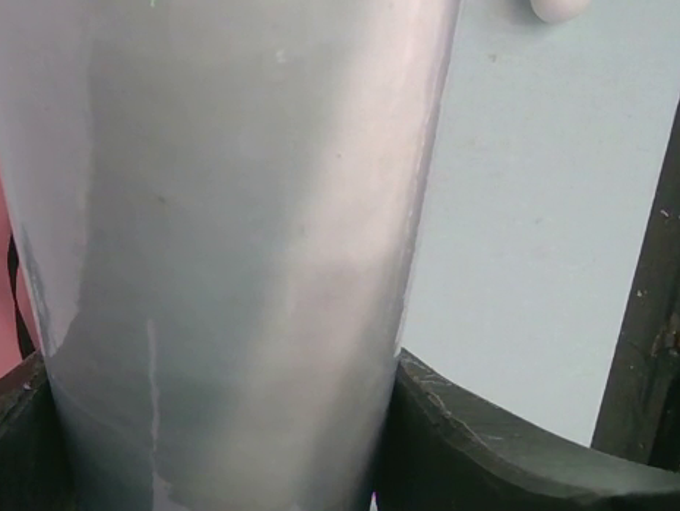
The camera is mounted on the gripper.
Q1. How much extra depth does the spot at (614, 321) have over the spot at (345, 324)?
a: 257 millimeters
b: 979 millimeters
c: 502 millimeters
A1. a

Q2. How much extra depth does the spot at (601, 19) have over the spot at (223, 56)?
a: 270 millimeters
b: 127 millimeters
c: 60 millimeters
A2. a

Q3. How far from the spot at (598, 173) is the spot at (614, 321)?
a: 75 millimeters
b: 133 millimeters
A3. a

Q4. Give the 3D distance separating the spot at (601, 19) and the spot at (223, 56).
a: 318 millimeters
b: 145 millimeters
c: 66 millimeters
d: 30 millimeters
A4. a

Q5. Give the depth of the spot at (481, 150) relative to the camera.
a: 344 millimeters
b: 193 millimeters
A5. a

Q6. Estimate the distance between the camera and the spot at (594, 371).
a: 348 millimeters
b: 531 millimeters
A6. a

